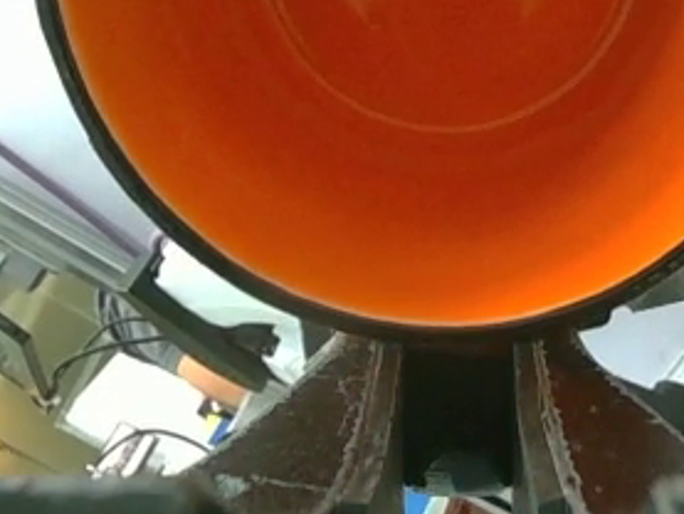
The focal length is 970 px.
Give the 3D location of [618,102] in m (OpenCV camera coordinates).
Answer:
(0.043, -0.024, 0.144)

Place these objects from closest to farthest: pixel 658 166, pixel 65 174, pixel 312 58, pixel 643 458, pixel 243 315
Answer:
pixel 643 458, pixel 658 166, pixel 312 58, pixel 243 315, pixel 65 174

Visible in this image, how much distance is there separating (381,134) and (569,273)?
4.9 cm

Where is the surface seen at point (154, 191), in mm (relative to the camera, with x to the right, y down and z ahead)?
(-21, -8, 112)

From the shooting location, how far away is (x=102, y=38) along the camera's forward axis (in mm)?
113

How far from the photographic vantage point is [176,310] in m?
0.557

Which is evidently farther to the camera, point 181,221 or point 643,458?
point 181,221

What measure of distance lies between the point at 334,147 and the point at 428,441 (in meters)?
0.047

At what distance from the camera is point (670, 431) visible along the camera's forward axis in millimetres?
85

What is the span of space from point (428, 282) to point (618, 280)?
25 mm

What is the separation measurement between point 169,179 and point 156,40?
0.020m

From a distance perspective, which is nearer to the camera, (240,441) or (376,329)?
(240,441)

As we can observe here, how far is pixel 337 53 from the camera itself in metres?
0.157

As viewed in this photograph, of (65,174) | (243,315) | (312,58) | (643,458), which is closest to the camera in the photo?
(643,458)

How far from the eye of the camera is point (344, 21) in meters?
0.156

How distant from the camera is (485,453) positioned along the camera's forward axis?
133 mm

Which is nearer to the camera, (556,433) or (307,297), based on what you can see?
(556,433)

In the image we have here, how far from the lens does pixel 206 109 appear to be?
0.131m

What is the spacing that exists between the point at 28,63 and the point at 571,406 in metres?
0.822

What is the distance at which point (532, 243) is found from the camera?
131 mm

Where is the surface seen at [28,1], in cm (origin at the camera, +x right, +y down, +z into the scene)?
(-25.6, -21.2, 81.8)

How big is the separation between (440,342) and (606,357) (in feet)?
2.536

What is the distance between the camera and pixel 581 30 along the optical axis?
0.152 meters
